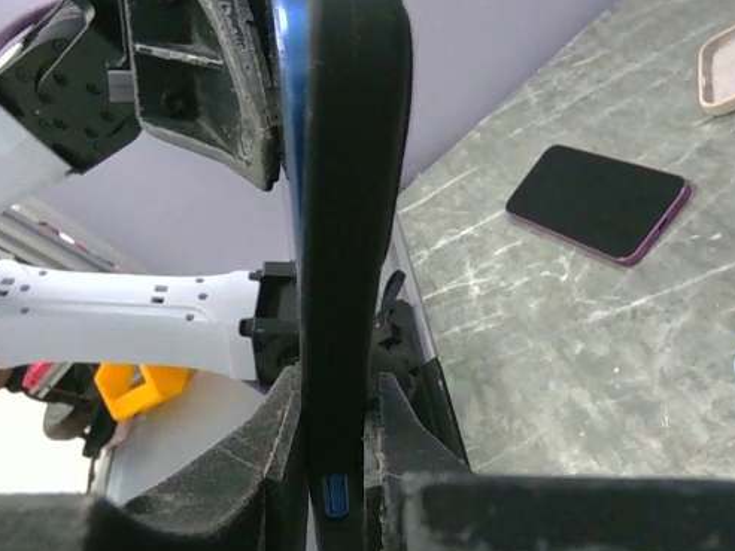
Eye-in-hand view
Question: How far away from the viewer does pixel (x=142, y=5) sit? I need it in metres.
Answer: 0.191

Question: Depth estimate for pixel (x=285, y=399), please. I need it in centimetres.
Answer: 11.9

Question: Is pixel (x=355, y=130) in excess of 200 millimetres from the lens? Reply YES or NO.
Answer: NO

